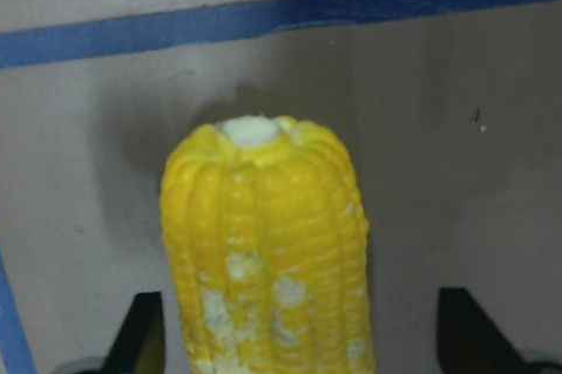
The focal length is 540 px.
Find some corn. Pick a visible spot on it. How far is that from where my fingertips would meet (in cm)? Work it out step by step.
Where the fingertips would meet: at (297, 312), depth ~ 16.0 cm
Corn: at (264, 221), depth ~ 11.6 cm
Ahead = object depth - fingertip depth = 11.6 - 16.0 = -4.4 cm
Right of the fingertips ~ -1.0 cm
Down from the fingertips ~ -3.5 cm
Straight-line distance = sqrt(ahead**2 + right**2 + down**2) = sqrt((-4.4)**2 + (-1.0)**2 + (-3.5)**2) = 5.7 cm
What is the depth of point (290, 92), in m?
0.15
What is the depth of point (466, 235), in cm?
17.1
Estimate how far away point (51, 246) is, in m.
0.17
